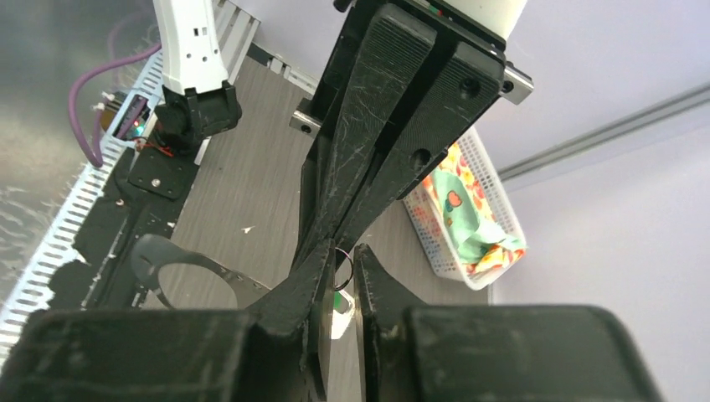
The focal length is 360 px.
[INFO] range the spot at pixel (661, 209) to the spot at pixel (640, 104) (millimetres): 220
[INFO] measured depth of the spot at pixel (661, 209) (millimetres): 674
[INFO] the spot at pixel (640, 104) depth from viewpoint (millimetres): 726
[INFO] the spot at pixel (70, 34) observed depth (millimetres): 507
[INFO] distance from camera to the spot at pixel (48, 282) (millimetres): 413
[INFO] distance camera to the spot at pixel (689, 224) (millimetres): 632
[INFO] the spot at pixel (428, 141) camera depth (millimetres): 144
